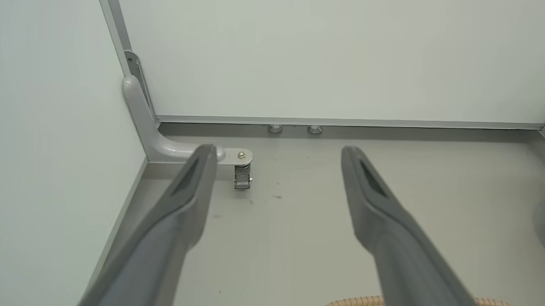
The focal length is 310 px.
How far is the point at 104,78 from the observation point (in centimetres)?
43.9

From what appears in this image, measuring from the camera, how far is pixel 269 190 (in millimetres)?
660

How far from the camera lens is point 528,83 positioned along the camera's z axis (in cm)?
64.8

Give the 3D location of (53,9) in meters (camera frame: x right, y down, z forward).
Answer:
(-0.242, -0.159, 0.324)

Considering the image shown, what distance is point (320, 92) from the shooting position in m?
0.661

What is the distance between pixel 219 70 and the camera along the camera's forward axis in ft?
2.037

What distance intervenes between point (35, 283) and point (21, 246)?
49 mm

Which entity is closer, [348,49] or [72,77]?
[72,77]

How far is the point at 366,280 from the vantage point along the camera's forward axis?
0.527m

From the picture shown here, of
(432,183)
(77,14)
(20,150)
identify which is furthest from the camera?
(432,183)

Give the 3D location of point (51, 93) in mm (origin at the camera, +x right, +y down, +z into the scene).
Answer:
(-245, -66, 333)

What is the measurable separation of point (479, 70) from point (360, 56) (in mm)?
255

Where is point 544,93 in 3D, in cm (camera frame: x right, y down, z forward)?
(60.4, -13.2, 66.6)

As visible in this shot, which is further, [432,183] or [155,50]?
[432,183]

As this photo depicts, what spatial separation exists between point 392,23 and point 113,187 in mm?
560

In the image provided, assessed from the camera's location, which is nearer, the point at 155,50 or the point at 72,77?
the point at 72,77

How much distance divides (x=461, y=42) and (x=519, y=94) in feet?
0.701

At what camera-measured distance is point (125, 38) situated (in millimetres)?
568

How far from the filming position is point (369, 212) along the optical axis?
0.263 feet

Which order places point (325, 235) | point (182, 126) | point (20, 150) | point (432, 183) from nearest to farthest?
point (20, 150)
point (325, 235)
point (432, 183)
point (182, 126)

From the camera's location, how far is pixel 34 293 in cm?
32.2

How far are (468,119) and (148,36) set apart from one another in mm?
721

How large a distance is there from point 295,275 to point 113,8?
555 mm
